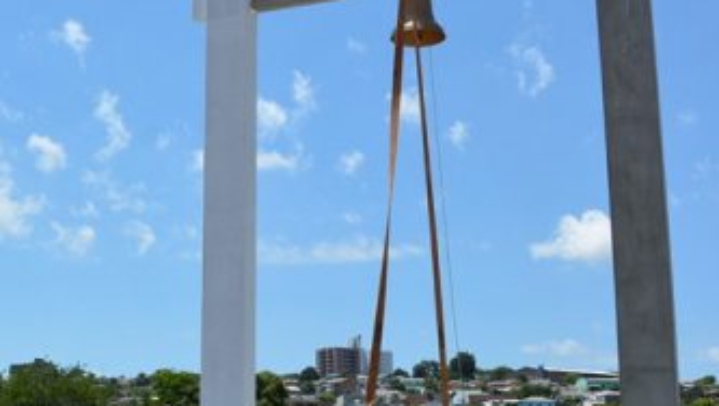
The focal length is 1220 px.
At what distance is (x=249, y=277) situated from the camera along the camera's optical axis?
47.6 ft

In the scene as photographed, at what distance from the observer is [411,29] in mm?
12602

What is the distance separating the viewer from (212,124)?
591 inches

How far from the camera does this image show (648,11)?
1367 cm

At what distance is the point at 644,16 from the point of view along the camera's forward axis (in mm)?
13684

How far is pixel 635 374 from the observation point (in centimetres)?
1308

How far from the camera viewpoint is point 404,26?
12.6 metres

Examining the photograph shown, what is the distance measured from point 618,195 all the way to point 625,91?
115 centimetres

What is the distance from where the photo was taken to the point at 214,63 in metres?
15.2

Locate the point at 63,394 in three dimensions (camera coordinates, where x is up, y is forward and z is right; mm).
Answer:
(-7628, 47635, -11794)

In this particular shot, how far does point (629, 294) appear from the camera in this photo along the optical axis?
13242 mm

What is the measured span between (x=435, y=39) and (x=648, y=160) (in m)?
2.72

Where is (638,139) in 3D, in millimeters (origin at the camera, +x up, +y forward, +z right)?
(685, 13475, 2998)

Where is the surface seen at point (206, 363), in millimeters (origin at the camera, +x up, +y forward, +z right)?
(-1936, 14501, -1844)

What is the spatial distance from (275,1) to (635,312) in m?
5.80

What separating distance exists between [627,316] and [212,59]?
5898mm
